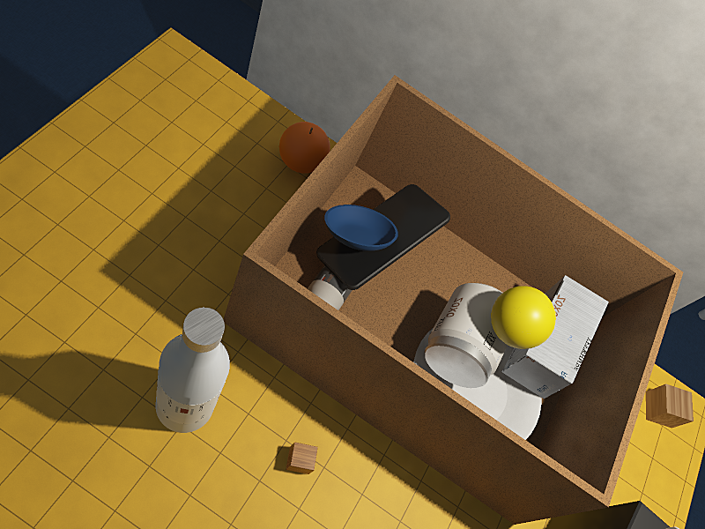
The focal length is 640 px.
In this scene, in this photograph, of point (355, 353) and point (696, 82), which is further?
point (696, 82)

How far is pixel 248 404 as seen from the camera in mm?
695

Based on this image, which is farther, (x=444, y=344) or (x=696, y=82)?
(x=696, y=82)

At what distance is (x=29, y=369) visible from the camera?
64.7cm

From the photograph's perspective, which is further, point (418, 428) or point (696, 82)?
point (696, 82)

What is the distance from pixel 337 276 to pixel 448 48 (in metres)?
0.490

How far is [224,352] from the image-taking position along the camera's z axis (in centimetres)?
55.3

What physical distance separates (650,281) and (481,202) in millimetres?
219

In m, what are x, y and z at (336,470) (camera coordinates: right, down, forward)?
(-0.018, 0.222, 0.691)

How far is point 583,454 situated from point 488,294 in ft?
0.633

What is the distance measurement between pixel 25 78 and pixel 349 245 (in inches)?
51.51

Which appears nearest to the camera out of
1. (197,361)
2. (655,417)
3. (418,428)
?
(197,361)

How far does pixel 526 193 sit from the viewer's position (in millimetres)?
756

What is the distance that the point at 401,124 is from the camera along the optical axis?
77.9 cm

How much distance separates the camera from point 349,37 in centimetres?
111.0

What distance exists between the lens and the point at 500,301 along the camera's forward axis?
0.673 metres

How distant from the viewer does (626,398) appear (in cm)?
65.3

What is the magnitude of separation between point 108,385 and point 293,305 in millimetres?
221

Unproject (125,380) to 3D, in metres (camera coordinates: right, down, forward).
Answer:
(-0.237, 0.121, 0.669)

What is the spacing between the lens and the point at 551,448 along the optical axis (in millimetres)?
738

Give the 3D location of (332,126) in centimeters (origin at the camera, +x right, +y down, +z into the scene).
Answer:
(-4.0, -27.8, 129.5)

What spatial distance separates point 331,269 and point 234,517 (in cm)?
28.2

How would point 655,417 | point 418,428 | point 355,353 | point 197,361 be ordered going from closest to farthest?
point 197,361 → point 355,353 → point 418,428 → point 655,417
